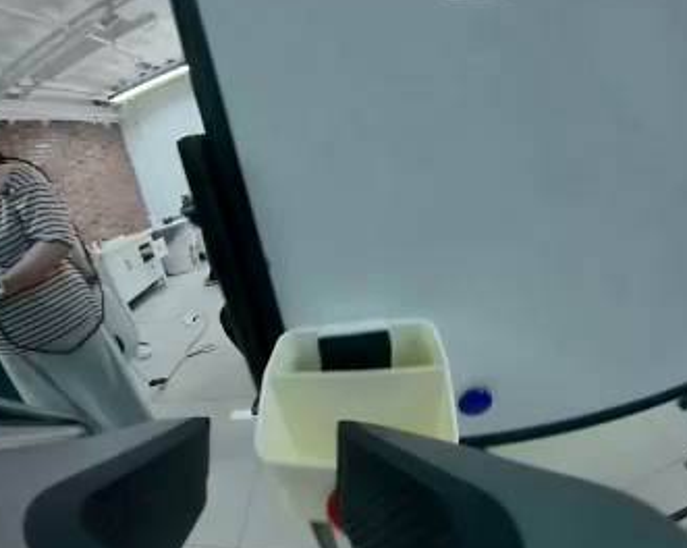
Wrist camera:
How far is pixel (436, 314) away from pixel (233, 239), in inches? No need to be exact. Around 7 in, point to point.
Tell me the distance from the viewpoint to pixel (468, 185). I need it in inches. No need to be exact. That's 9 in.
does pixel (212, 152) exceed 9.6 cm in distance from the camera Yep.
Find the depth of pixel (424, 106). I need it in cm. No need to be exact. It's about 20 cm away.
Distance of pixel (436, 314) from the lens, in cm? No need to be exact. It's 27 cm away.
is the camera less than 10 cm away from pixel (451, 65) Nope.
